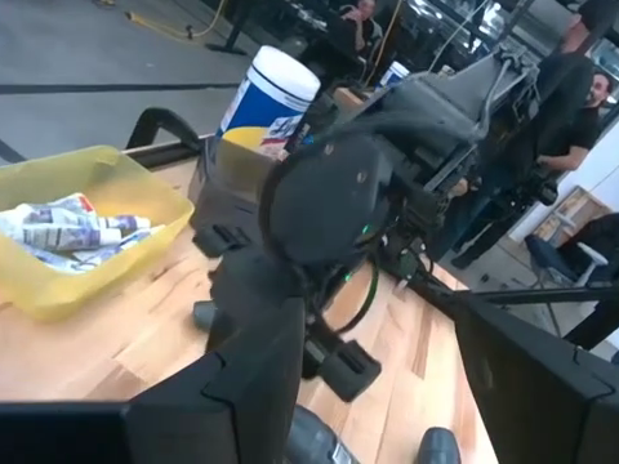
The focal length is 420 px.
The yellow bin @ (61, 232) is at a depth of 1.3 feet.
From where the picture was taken, the spot at pixel (75, 309) is about 1.2 feet away.
In the comparison between the spot at pixel (570, 280) and the spot at pixel (165, 45), the closer to the camera is the spot at pixel (570, 280).
From the lens, the spot at pixel (363, 117) is about 0.9 feet away.
Between the spot at pixel (155, 66) and the spot at pixel (154, 337), the more distant from the lens is the spot at pixel (155, 66).
